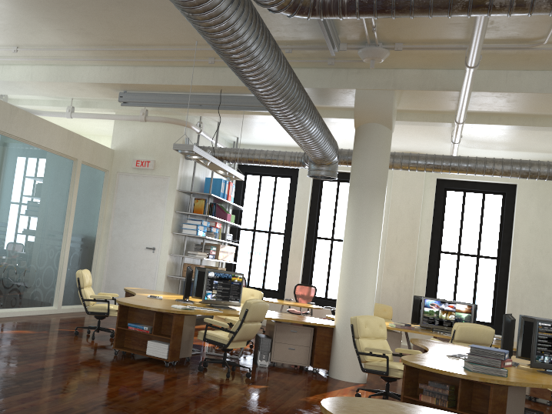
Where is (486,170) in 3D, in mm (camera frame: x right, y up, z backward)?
(3412, 623, -12650)

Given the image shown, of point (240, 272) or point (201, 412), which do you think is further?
point (240, 272)

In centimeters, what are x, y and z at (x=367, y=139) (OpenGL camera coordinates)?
(128, 98, -1051)

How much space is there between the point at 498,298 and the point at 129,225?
8.21 metres

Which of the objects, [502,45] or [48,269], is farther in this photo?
[48,269]

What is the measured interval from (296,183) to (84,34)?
8904 mm

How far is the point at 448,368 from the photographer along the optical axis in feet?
23.0

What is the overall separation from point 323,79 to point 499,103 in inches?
94.3

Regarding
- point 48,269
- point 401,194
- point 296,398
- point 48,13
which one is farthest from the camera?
point 401,194

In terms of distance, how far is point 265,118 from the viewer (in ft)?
44.8

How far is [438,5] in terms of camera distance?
5.14 metres

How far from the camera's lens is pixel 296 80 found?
8186 millimetres

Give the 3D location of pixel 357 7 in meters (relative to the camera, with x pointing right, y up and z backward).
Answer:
(0.57, 1.46, -5.23)

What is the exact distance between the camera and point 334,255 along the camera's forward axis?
23718 millimetres

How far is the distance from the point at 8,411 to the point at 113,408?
1058mm

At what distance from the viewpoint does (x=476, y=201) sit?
79.7 feet

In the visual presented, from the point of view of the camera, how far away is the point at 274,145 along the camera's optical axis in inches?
684

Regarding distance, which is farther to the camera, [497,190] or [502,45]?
[497,190]

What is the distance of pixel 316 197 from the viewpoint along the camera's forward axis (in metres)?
17.5

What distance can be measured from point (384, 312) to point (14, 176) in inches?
302

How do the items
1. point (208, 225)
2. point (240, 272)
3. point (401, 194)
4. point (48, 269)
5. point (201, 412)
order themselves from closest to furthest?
point (201, 412)
point (48, 269)
point (208, 225)
point (401, 194)
point (240, 272)

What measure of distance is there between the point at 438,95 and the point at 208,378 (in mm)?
5100

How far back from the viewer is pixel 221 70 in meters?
10.7
